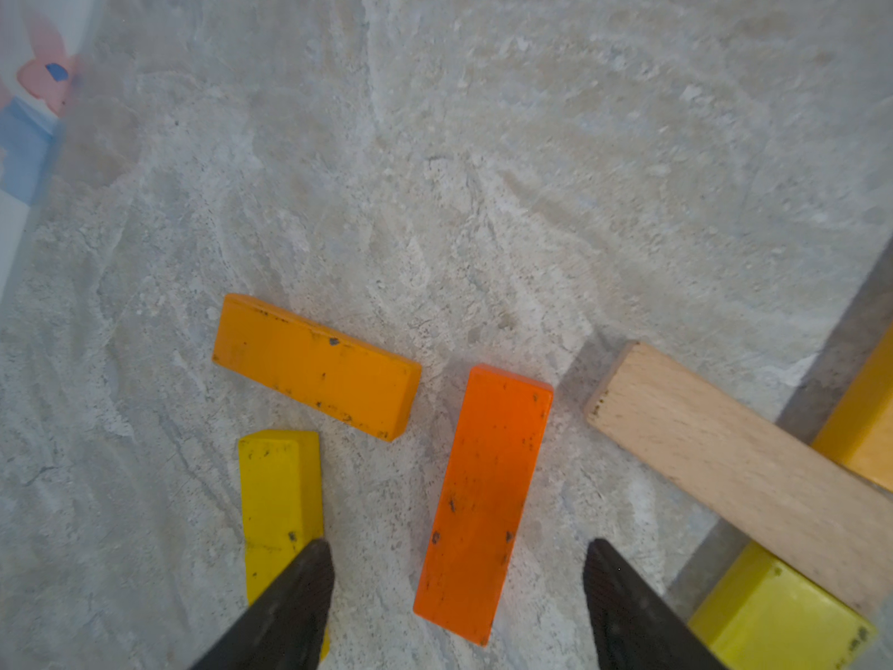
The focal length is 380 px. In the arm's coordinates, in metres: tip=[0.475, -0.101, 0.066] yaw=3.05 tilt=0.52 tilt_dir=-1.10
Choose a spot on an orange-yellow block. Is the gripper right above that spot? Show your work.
Orange-yellow block: at (358, 382)
Going straight down, the gripper lands at: (491, 495)
Offset right in the picture ~ -0.050 m
Offset up in the picture ~ 0.035 m
Picture right, in the arm's axes = (cos(yaw), sin(yaw)) = (cos(3.05), sin(3.05)) = (-0.996, 0.091)
Picture up, in the arm's axes = (-sin(yaw), cos(yaw)) = (-0.091, -0.996)
Move = offset right * picture right + offset up * picture up = -0.050 * (-0.996, 0.091) + 0.035 * (-0.091, -0.996) = (0.047, -0.039) m
Goal = tip + move = (0.475, -0.101) + (0.047, -0.039) = (0.522, -0.140) m
Length of the move = sqrt(0.047**2 + (-0.039)**2) = 0.061 m
Lined up (within 0.02 m)? 0.061 >= 0.02, so no
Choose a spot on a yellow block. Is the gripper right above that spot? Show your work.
Yellow block: at (767, 620)
Going straight down, the gripper lands at: (491, 495)
Offset right in the picture ~ 0.082 m
Offset up in the picture ~ -0.027 m
Picture right, in the arm's axes = (cos(yaw), sin(yaw)) = (cos(3.05), sin(3.05)) = (-0.996, 0.091)
Picture up, in the arm's axes = (-sin(yaw), cos(yaw)) = (-0.091, -0.996)
Move = offset right * picture right + offset up * picture up = 0.082 * (-0.996, 0.091) + (-0.027) * (-0.091, -0.996) = (-0.079, 0.034) m
Goal = tip + move = (0.475, -0.101) + (-0.079, 0.034) = (0.396, -0.067) m
Length of the move = sqrt((-0.079)**2 + 0.034**2) = 0.086 m
Lined up (within 0.02 m)? 0.086 >= 0.02, so no
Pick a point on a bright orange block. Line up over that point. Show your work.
Bright orange block: at (507, 401)
Going straight down, the gripper lands at: (491, 495)
Offset right in the picture ~ 0.005 m
Offset up in the picture ~ 0.031 m
Picture right, in the arm's axes = (cos(yaw), sin(yaw)) = (cos(3.05), sin(3.05)) = (-0.996, 0.091)
Picture up, in the arm's axes = (-sin(yaw), cos(yaw)) = (-0.091, -0.996)
Move = offset right * picture right + offset up * picture up = 0.005 * (-0.996, 0.091) + 0.031 * (-0.091, -0.996) = (-0.008, -0.030) m
Goal = tip + move = (0.475, -0.101) + (-0.008, -0.030) = (0.467, -0.131) m
Length of the move = sqrt((-0.008)**2 + (-0.030)**2) = 0.031 m
Lined up already (within 0.02 m)? 0.031 >= 0.02, so no
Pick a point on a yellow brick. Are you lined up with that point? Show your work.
Yellow brick: at (276, 454)
Going straight down, the gripper lands at: (491, 495)
Offset right in the picture ~ -0.086 m
Offset up in the picture ~ 0.006 m
Picture right, in the arm's axes = (cos(yaw), sin(yaw)) = (cos(3.05), sin(3.05)) = (-0.996, 0.091)
Picture up, in the arm's axes = (-sin(yaw), cos(yaw)) = (-0.091, -0.996)
Move = offset right * picture right + offset up * picture up = -0.086 * (-0.996, 0.091) + 0.006 * (-0.091, -0.996) = (0.085, -0.014) m
Goal = tip + move = (0.475, -0.101) + (0.085, -0.014) = (0.560, -0.115) m
Length of the move = sqrt(0.085**2 + (-0.014)**2) = 0.086 m
Lined up (within 0.02 m)? 0.086 >= 0.02, so no
